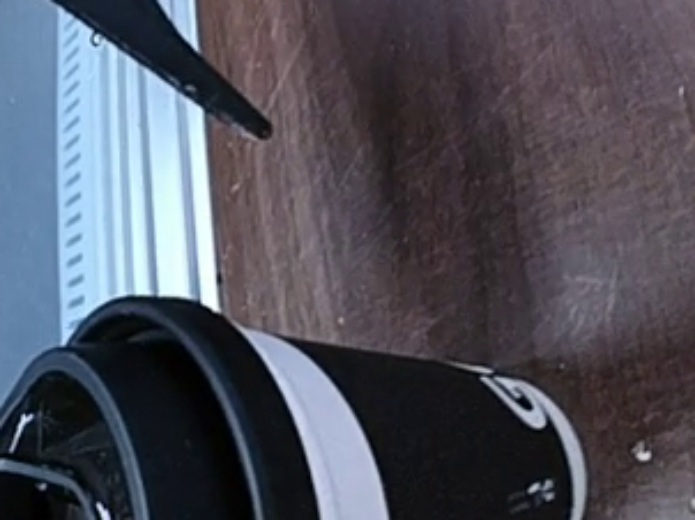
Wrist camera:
What's the depth of pixel 571,401 in this frame in millimeters? About 197 millimetres
What's the depth of pixel 551,325 in this frame in millimeters? About 204 millimetres
What's the depth of pixel 373,21 in this frame in millimeters? About 258 millimetres
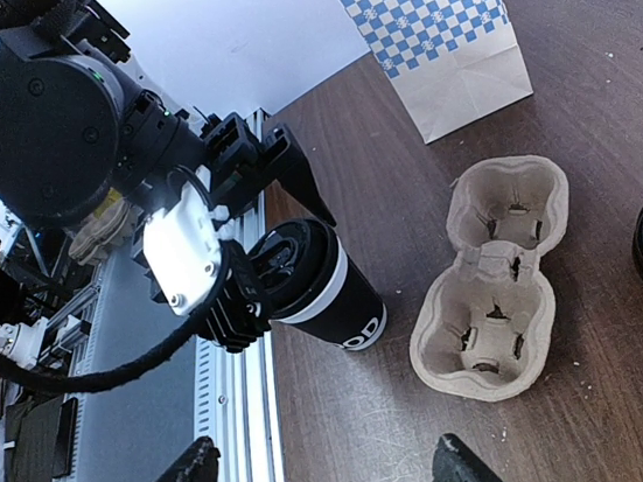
What's the depth of pixel 336,287 in this frame in millimeters? About 294 millimetres
What's the depth of pixel 286,114 in this frame in millimeters? About 738 millimetres
What's the depth of pixel 205,300 in this frame in millimeters? About 170 millimetres
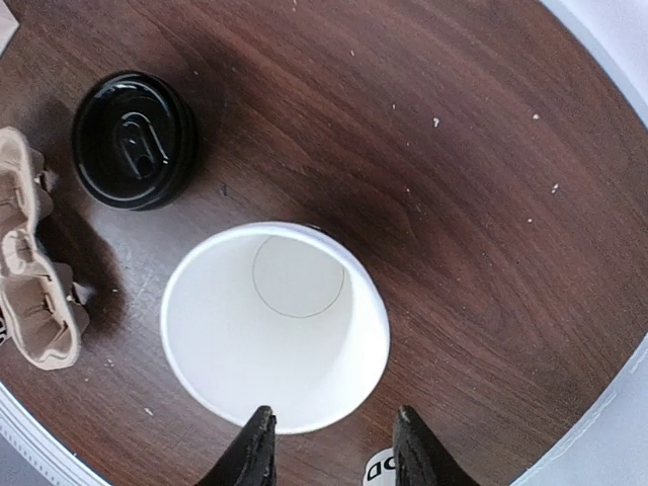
What's the depth of pixel 547,296 in this frame in millimeters? About 248 millimetres
What's the depth of pixel 518,36 in this frame in millimeters? About 215 millimetres
What's the depth of pixel 584,30 in this frame in millimeters? About 210 millimetres
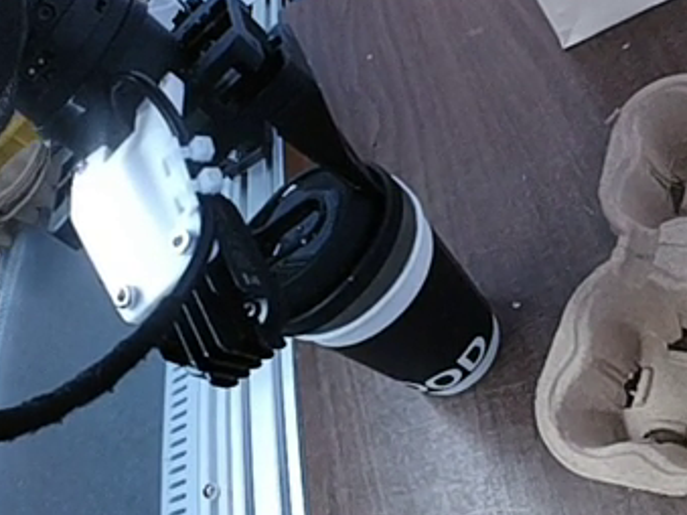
What's the depth of pixel 394,473 in this frame in millimeters? About 370 millimetres
What's the depth of pixel 61,501 in this frame in millimeters? About 540 millimetres
What's the depth of pixel 373,295 in this frame in millimeters? About 286 millimetres
